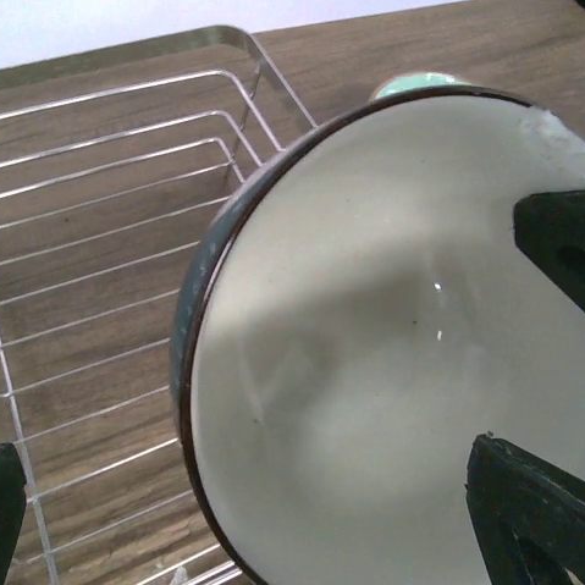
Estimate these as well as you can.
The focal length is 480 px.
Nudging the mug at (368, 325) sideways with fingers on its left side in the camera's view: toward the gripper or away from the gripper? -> away from the gripper
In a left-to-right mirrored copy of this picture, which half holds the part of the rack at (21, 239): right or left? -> right
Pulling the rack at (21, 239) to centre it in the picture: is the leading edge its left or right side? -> right
